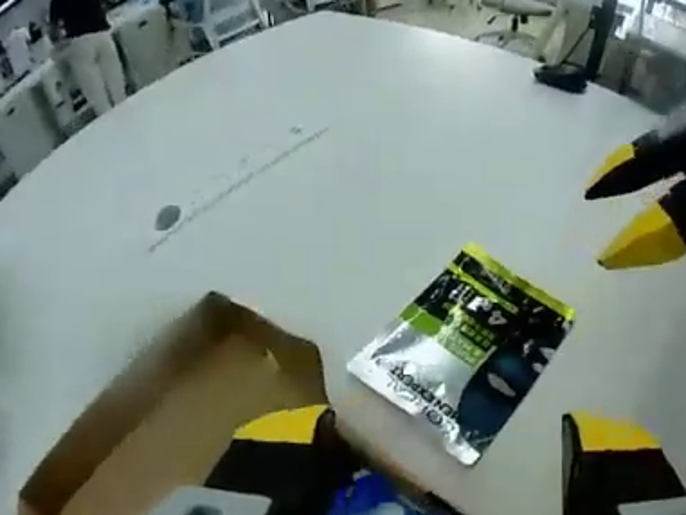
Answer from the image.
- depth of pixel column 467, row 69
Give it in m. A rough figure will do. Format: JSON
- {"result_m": 0.60}
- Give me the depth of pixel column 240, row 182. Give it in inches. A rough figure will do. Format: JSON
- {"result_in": 18}
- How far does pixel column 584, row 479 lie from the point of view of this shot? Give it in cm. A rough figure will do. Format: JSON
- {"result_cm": 6}
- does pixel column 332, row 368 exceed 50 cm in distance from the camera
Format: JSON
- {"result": false}
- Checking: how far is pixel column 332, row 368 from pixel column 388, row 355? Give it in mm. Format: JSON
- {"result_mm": 46}
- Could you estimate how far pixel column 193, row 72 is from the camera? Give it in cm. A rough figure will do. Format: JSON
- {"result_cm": 78}
